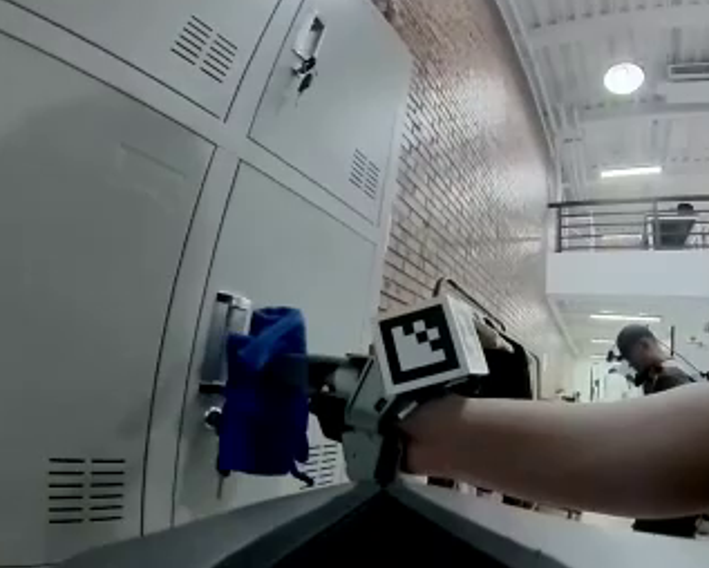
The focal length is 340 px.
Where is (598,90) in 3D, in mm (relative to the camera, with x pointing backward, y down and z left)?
(-3475, -2591, -3055)

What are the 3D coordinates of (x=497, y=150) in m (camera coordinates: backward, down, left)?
(-2.623, -1.139, -1.176)

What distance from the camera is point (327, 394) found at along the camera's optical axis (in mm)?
280

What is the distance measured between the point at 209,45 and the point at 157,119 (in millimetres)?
116

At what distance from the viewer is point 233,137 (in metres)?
0.356

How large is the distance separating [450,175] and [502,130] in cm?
138.2

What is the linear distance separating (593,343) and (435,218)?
384.4 cm

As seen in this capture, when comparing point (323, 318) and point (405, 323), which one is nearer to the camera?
point (405, 323)

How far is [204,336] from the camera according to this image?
323 millimetres

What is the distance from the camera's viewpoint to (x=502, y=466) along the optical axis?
0.216 m

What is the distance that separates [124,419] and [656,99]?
5622 mm

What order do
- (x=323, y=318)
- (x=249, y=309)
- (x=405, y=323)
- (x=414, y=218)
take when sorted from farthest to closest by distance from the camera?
1. (x=414, y=218)
2. (x=323, y=318)
3. (x=249, y=309)
4. (x=405, y=323)

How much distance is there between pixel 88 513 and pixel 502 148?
3.220 meters

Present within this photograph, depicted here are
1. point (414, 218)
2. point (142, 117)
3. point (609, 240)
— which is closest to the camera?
point (142, 117)

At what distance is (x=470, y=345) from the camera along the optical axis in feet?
0.833

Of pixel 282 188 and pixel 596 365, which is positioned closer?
pixel 282 188

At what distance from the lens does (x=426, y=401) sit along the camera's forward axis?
0.795 ft

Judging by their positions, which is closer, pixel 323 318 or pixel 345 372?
pixel 345 372

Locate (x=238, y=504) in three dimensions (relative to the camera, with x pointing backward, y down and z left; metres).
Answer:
(-0.329, 0.248, 0.137)

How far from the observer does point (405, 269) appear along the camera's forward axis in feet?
4.868

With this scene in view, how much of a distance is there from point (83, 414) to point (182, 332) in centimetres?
11.4

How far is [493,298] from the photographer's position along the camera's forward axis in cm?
239.7

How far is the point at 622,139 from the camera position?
3717 millimetres
